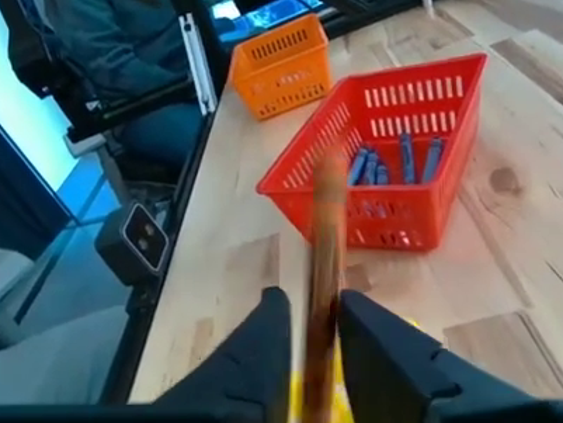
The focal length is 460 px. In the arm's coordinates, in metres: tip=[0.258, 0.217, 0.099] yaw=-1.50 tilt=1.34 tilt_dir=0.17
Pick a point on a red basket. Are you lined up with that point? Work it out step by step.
Red basket: at (416, 101)
Spot straight below the gripper: below the picture
Error right in the picture ≈ 0.072 m
Error up in the picture ≈ 0.262 m
Picture right, in the arm's axes = (cos(yaw), sin(yaw)) = (cos(-1.50), sin(-1.50)) = (0.071, -0.997)
Picture up, in the arm's axes = (-sin(yaw), cos(yaw)) = (0.997, 0.071)
Move = error right × picture right + error up × picture up = 0.072 × (0.071, -0.997) + 0.262 × (0.997, 0.071) = (0.266, -0.053) m
Goal = tip + move = (0.258, 0.217) + (0.266, -0.053) = (0.524, 0.164) m
Distance to move = √(0.266² + (-0.053)²) = 0.271 m
Lined up (within 0.02 m)? 0.271 ≥ 0.02, so no
